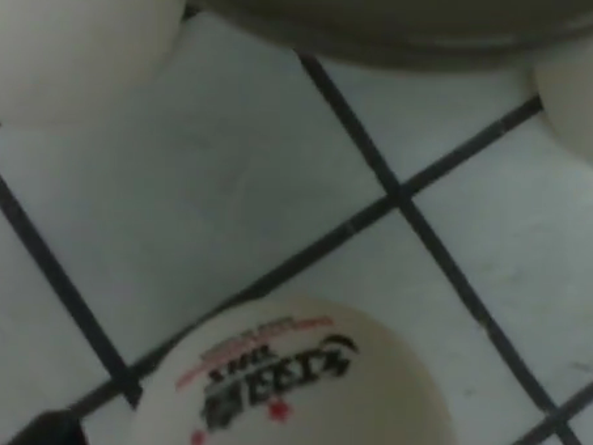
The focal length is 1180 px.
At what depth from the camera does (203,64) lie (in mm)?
173

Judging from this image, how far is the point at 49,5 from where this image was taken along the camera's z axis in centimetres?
14.2

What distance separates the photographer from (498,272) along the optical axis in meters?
0.174

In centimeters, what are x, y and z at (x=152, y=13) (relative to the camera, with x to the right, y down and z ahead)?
(-1.8, -2.6, 15.0)

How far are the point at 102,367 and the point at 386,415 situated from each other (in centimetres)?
4.8

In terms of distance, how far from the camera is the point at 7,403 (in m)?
0.158

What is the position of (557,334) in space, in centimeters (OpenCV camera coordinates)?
(3.9, 1.7, 17.4)

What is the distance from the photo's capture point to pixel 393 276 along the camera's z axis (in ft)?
0.562

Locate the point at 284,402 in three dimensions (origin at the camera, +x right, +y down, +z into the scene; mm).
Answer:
(-1, 19, 127)

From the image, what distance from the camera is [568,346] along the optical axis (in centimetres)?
17.4

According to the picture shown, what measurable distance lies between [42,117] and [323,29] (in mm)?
80

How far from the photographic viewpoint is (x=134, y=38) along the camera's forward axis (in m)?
0.150

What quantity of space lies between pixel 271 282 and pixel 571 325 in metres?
0.045

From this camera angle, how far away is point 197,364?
13.5 centimetres

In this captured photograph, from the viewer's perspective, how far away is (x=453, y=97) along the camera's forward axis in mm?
179

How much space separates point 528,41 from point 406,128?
0.298 feet

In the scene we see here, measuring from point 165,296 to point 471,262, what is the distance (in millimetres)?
45
